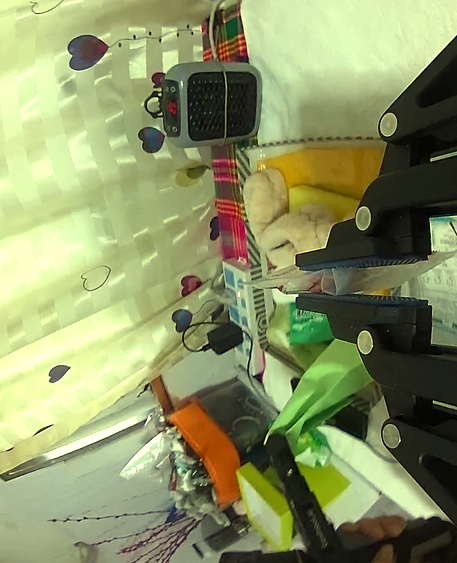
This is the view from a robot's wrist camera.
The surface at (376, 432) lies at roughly 38.2 cm from the camera.
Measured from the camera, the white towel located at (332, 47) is 23.4 cm away.
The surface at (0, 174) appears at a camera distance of 30.7 cm.
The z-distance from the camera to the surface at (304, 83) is 28.6 cm.
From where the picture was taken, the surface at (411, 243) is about 6.1 cm away.
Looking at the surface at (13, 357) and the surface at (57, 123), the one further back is the surface at (13, 357).
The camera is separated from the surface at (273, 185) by 36.1 cm.
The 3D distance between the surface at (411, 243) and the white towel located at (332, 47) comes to 30.1 cm.
